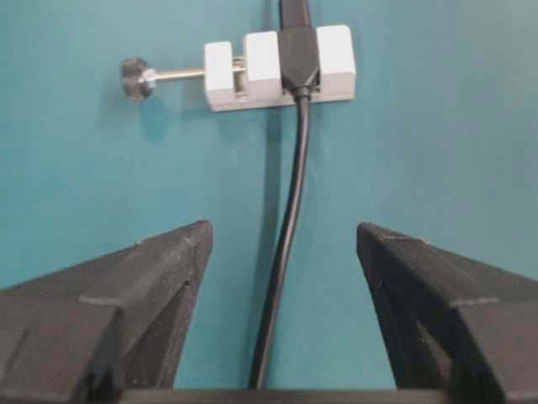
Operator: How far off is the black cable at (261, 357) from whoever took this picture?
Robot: 18.1cm
